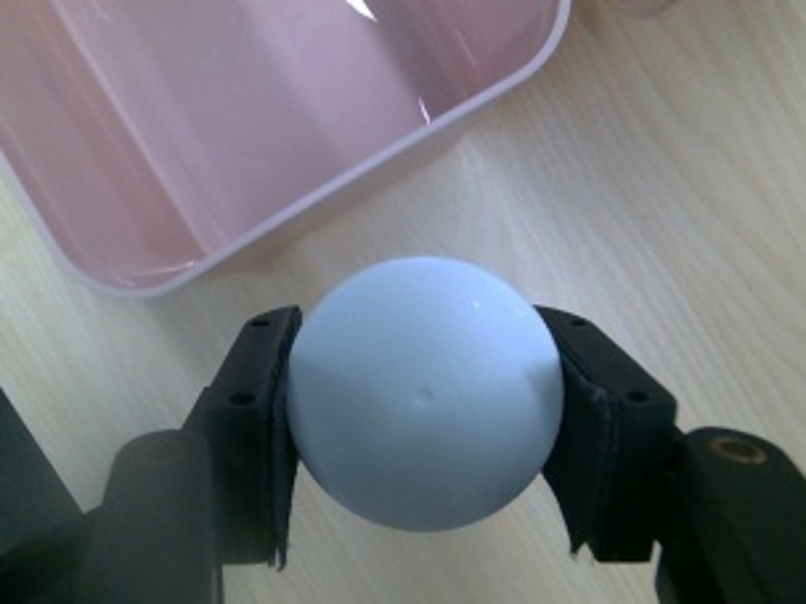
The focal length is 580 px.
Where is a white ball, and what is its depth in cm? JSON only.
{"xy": [422, 382], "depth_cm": 8.3}
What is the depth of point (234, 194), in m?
0.28
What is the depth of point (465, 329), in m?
0.09
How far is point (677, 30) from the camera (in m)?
0.27
